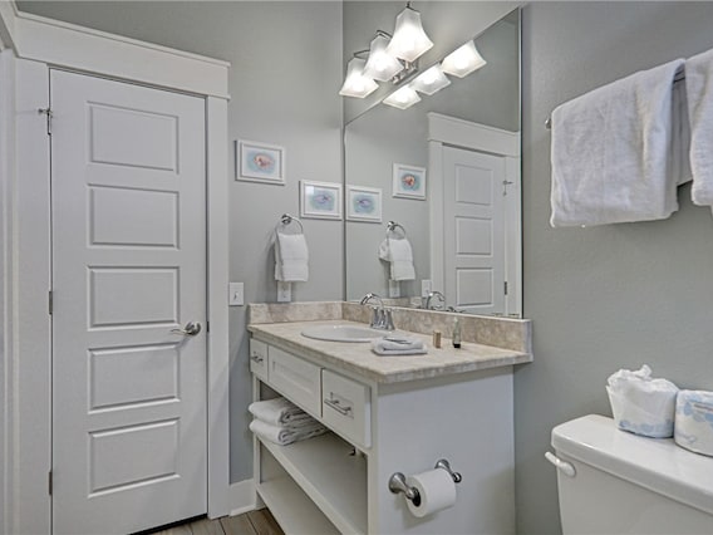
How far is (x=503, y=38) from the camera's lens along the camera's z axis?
148cm

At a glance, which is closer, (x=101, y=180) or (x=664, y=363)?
(x=664, y=363)

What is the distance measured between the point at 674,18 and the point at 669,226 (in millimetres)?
513

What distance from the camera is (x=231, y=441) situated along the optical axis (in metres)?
2.11

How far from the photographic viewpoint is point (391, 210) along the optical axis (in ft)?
6.96

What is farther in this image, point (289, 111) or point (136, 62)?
point (289, 111)

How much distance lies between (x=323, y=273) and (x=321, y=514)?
3.89ft

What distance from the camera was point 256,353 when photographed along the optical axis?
206 cm

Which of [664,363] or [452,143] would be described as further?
[452,143]

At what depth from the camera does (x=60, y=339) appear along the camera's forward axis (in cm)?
175

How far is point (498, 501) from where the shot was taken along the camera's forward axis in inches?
55.6

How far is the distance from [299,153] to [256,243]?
0.56 meters

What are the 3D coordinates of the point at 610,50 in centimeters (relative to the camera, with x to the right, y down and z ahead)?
(71, -61, 117)

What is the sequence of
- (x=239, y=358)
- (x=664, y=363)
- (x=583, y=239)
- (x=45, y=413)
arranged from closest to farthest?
(x=664, y=363) → (x=583, y=239) → (x=45, y=413) → (x=239, y=358)

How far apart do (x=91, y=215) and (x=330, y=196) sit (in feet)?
3.87

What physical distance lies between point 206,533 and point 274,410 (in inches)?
26.0

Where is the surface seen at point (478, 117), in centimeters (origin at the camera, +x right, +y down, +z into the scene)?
(47, -57, 160)

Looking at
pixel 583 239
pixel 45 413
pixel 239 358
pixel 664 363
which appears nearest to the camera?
pixel 664 363

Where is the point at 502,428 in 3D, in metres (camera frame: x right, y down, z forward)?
(0.50, 0.55, 1.43)

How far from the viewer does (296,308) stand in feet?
7.46

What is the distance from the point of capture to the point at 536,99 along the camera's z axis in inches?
54.7

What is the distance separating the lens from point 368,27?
7.36ft

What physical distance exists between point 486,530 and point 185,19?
2.52m
